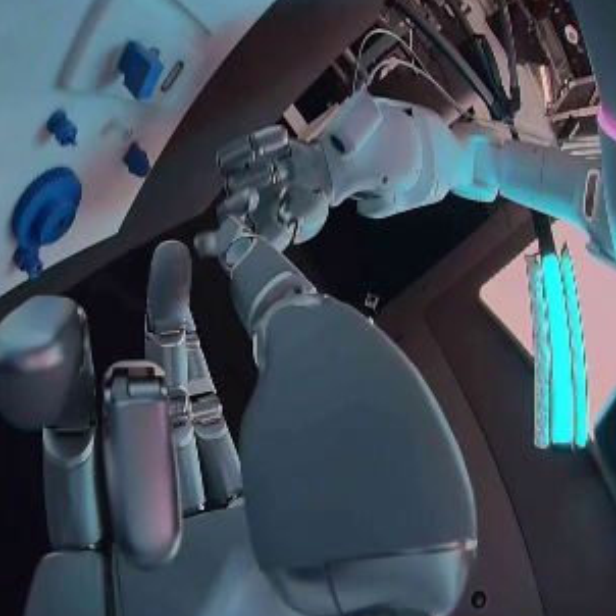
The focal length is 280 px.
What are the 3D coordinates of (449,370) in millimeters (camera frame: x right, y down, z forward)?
(1097, 351, 1981)

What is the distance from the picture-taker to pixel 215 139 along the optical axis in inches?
15.19

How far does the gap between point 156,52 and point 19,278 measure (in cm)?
19.0

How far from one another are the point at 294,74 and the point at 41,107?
434mm

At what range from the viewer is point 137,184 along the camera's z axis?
0.265m

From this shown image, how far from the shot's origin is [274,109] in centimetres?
50.8

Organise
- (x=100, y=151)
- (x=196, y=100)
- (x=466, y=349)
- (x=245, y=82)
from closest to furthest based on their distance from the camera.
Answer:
(x=100, y=151), (x=196, y=100), (x=245, y=82), (x=466, y=349)

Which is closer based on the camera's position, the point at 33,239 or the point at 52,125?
the point at 52,125

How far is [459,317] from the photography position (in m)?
2.287

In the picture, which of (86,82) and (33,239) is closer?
(86,82)

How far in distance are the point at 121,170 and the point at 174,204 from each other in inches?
10.08

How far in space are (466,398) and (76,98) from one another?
2097 millimetres

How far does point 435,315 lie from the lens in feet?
8.341

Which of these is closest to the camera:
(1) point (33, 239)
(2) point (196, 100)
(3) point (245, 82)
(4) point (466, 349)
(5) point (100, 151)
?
(1) point (33, 239)

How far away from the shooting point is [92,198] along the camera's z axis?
199 millimetres

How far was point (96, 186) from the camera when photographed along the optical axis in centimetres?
19.3

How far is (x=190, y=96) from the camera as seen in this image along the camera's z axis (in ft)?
0.749

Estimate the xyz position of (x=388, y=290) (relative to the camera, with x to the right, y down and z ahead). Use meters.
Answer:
(0.935, -0.168, 3.178)

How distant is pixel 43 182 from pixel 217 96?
0.218 meters

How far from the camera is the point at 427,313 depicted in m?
2.646

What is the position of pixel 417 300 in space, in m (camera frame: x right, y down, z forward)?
(1.179, -0.077, 2.909)

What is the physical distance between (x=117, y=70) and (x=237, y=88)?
0.720 ft
